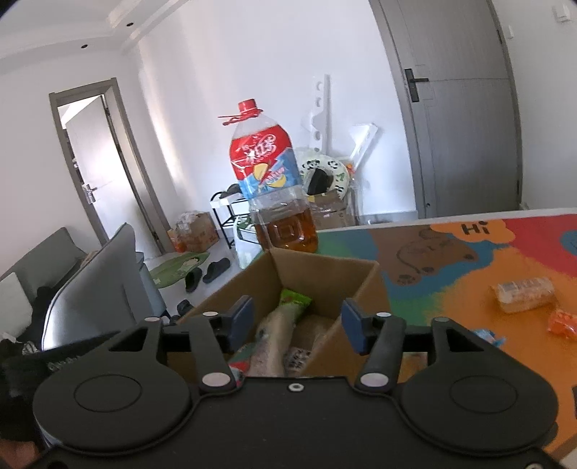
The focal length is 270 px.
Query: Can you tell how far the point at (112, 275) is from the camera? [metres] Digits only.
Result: 0.44
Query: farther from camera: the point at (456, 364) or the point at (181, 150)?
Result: point at (181, 150)
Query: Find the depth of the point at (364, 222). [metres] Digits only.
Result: 2.04
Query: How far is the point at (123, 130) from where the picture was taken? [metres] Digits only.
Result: 2.17
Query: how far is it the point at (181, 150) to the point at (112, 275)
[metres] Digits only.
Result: 2.24
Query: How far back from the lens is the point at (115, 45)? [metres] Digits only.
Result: 1.74
